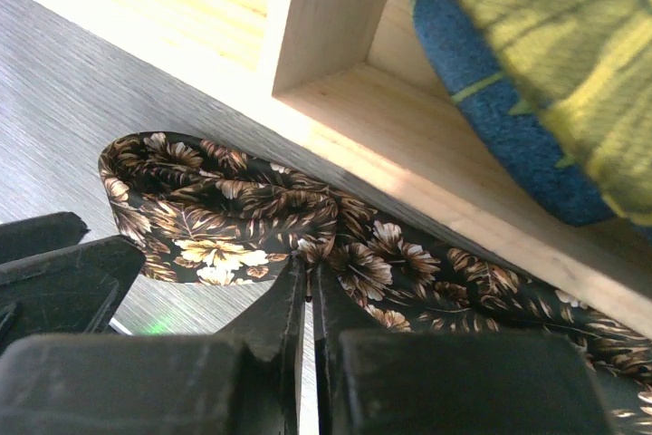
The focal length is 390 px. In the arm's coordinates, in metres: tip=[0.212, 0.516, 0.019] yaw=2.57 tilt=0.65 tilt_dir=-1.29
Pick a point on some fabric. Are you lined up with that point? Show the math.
Fabric: pixel (218, 212)
Going straight down, the gripper lands at: (316, 262)
Offset right in the picture ≈ -0.021 m
Offset up in the picture ≈ 0.028 m
Picture right, in the arm's axes = (cos(yaw), sin(yaw)) = (cos(2.57), sin(2.57)) = (-0.841, 0.541)
Picture up, in the arm's axes = (-sin(yaw), cos(yaw)) = (-0.541, -0.841)
Move = offset right · picture right + offset up · picture up = -0.021 · (-0.841, 0.541) + 0.028 · (-0.541, -0.841) = (0.003, -0.035) m
Goal = tip + move = (0.212, 0.516) + (0.003, -0.035) = (0.215, 0.481) m
Length of the move = √(0.003² + (-0.035)²) = 0.035 m
Lined up (within 0.02 m)? 0.035 ≥ 0.02, so no
